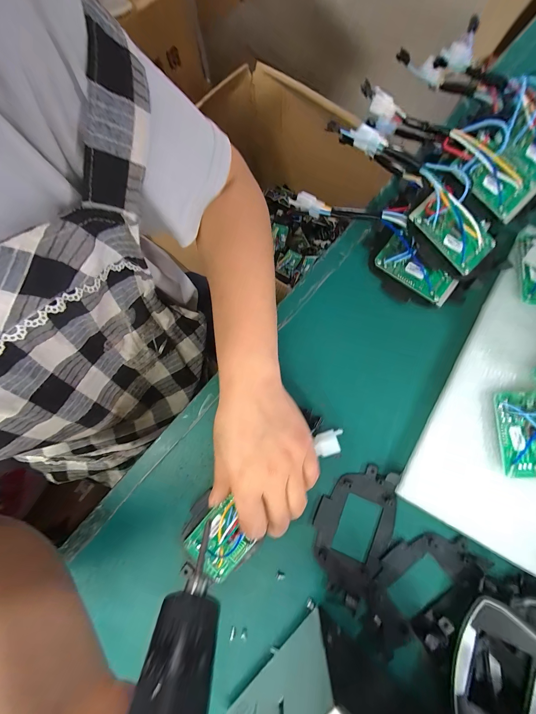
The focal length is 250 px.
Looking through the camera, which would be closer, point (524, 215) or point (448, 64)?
point (524, 215)

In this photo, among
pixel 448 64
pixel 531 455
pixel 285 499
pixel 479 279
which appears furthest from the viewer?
pixel 448 64

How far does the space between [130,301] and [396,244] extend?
28.9 centimetres

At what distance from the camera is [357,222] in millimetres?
275

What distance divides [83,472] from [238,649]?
1.118 feet

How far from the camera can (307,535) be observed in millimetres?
236

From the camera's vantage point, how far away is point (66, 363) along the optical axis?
9.29 inches

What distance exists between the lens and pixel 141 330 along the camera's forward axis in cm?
29.6

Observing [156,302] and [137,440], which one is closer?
[156,302]

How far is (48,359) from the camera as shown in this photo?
21.8 cm

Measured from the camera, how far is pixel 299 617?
230mm

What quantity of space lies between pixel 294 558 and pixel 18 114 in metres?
0.373

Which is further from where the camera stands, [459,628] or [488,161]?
[488,161]

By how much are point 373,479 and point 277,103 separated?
3.290 ft

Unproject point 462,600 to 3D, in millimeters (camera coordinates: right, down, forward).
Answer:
(170, 214, 221)

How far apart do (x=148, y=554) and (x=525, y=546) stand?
13.64 inches

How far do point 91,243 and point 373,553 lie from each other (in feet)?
1.167

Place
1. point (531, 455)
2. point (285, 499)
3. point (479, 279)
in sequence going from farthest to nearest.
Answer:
point (479, 279) > point (531, 455) > point (285, 499)

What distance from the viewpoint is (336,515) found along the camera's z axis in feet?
0.784

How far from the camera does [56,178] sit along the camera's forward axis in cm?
16.5

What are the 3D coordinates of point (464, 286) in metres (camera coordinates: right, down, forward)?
(0.199, -0.071, 0.253)

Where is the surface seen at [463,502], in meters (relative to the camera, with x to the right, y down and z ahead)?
(0.178, 0.133, 0.229)

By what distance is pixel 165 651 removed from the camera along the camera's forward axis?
11.9 centimetres
